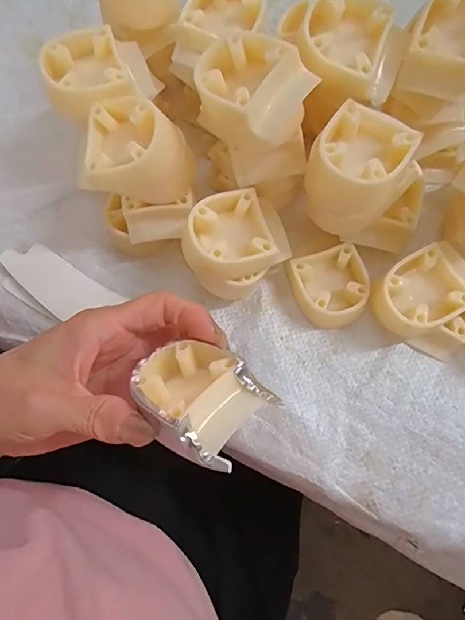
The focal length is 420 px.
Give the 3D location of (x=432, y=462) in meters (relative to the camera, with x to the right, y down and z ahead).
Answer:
(0.126, 0.096, 0.264)

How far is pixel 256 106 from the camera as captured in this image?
0.216m

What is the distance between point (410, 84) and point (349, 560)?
3.062 feet

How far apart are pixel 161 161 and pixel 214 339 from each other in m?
0.104

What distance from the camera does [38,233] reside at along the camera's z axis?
306 mm

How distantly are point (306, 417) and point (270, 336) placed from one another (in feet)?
0.189

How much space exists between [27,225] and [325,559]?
0.903m

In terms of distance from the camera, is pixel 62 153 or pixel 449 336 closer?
pixel 449 336

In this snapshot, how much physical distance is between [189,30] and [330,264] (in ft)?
0.562

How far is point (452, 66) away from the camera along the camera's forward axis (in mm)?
234

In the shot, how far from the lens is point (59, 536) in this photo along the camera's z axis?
240mm

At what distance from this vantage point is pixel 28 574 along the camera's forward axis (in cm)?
21.9

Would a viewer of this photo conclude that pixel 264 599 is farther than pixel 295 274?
Yes

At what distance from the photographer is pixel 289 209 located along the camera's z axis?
12.28 inches

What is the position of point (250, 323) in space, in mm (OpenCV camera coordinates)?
(12, 9, 289)

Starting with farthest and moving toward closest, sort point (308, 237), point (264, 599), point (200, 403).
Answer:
point (264, 599), point (308, 237), point (200, 403)

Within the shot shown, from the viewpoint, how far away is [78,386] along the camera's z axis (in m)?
0.199

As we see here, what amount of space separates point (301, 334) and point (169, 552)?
0.587 feet

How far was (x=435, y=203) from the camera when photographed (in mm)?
312

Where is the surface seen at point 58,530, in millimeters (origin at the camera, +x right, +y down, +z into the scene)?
(-101, 128, 244)

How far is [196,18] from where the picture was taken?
0.831ft

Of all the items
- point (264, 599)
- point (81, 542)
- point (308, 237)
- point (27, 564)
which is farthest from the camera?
point (264, 599)

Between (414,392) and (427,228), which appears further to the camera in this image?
(427,228)
